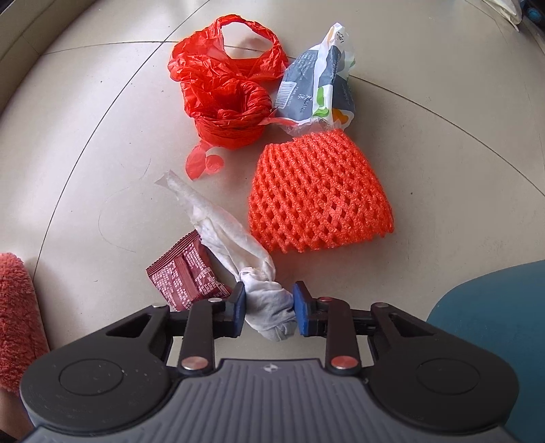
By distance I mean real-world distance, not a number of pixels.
* **the point at (305, 302) to the point at (173, 123) dist:** 0.211 metres
* **estimated 3D distance, the point at (263, 22) to the point at (307, 135):** 0.225 metres
* **viewer distance to the point at (475, 192):** 0.198 metres
